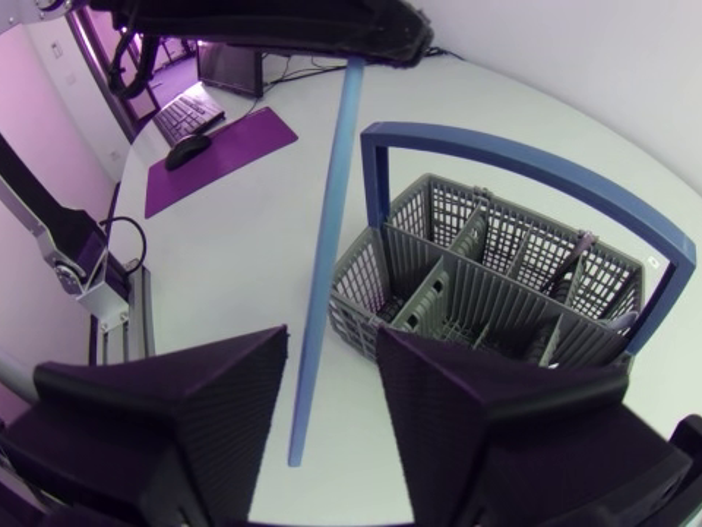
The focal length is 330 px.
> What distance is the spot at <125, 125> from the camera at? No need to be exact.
216 centimeters.
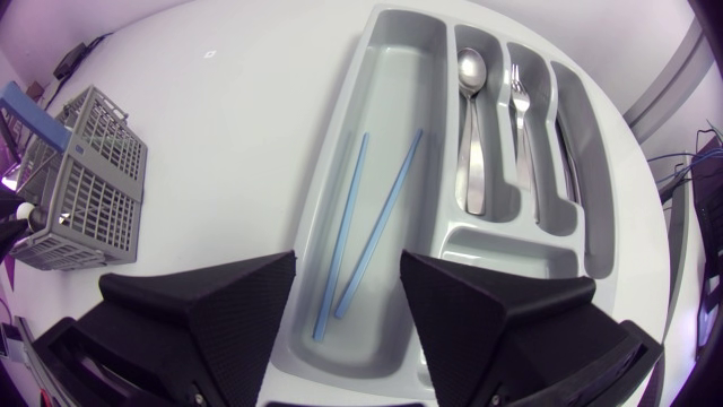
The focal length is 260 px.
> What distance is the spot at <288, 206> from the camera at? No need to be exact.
21 centimeters.
